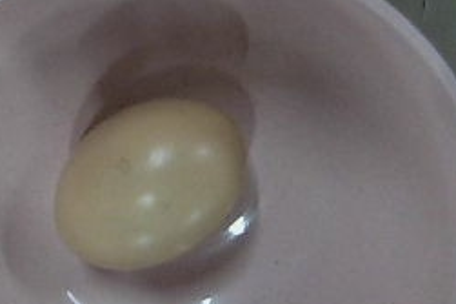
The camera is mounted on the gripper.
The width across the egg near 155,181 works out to 5.6 cm.
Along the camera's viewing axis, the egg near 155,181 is 22.2 cm out.
